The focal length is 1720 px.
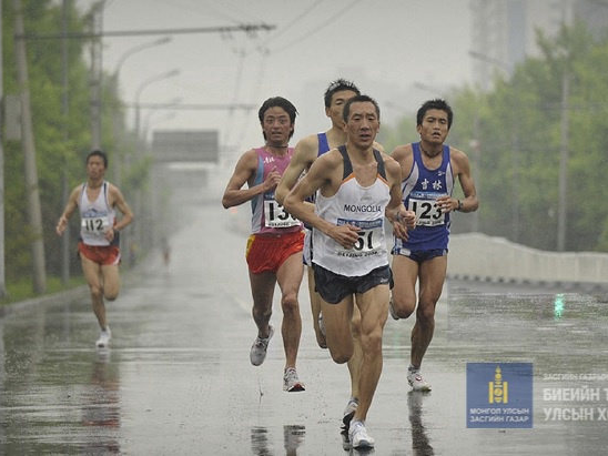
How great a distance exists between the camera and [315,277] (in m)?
10.6

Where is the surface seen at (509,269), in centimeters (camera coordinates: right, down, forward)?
(553, 110, 4615)

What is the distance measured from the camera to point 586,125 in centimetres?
6077

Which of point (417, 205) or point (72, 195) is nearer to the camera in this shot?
point (417, 205)

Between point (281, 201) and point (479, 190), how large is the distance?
6884cm

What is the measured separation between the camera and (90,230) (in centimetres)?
1879

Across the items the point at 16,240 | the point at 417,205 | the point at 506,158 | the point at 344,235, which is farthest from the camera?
the point at 506,158

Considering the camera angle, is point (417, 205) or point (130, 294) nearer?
point (417, 205)

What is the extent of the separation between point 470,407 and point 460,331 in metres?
8.46

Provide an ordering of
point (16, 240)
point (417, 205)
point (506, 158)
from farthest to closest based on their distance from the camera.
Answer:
point (506, 158)
point (16, 240)
point (417, 205)

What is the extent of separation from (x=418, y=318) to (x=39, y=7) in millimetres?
33639

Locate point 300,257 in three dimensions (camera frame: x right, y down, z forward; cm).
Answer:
(-3, 23, 1309)

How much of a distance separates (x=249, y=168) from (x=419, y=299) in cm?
165

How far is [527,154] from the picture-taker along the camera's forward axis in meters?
74.6

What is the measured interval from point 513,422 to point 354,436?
58.2 inches

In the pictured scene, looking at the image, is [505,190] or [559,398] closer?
[559,398]

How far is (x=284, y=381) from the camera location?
12320 millimetres

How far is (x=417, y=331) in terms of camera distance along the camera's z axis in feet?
43.0

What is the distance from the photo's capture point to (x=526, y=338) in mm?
17324

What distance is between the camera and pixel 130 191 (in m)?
74.0

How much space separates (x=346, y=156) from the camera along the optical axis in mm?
10345

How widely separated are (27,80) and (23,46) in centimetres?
73

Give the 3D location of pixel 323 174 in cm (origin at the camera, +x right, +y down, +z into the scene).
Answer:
(12, -32, 1031)
